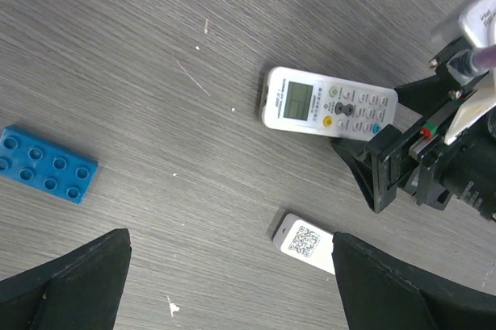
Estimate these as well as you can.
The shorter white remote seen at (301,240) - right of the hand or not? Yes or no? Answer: Yes.
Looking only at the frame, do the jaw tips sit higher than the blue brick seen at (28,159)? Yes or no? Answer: No.
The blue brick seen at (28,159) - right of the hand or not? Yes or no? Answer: No.
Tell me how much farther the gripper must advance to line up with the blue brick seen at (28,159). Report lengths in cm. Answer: Around 8.9 centimeters.
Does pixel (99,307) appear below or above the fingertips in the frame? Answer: Below.
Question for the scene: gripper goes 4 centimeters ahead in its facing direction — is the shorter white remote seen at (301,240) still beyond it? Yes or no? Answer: Yes.
